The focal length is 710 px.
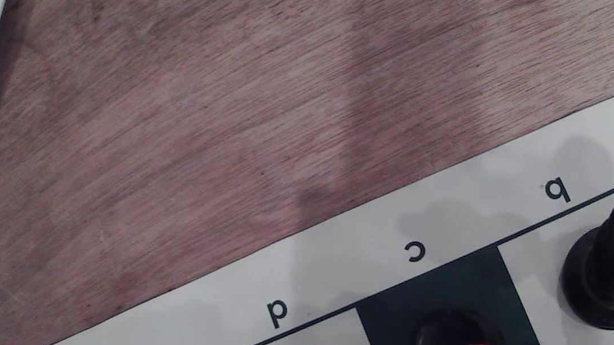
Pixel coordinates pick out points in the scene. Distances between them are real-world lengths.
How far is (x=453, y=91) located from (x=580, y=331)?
0.07 meters

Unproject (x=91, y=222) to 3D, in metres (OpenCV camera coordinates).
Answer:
(-0.066, 0.014, 0.201)

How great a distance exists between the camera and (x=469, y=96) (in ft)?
0.59

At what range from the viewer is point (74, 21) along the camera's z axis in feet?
0.76

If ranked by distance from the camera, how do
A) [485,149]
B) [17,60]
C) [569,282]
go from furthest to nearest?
[17,60] > [485,149] > [569,282]

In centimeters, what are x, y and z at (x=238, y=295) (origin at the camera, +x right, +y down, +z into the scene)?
(-1.8, 3.2, 17.9)

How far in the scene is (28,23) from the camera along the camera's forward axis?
0.785 feet

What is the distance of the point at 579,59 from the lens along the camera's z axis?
174 mm

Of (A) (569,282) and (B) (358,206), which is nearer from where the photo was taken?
(A) (569,282)

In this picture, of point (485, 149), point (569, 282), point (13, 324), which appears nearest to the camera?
point (569, 282)

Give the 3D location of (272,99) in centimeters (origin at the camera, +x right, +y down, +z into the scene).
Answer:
(-1.0, -2.1, 19.5)

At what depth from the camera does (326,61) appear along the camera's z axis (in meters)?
0.19

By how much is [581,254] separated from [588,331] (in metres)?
0.02

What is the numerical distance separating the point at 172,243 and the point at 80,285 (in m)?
0.03

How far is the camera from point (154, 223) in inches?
7.64

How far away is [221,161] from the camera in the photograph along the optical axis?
7.63 inches

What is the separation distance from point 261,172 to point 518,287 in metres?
0.07

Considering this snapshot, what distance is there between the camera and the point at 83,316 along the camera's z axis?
0.19m

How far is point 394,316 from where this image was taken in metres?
0.17

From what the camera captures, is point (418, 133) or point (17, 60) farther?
point (17, 60)

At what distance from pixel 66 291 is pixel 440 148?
117 mm
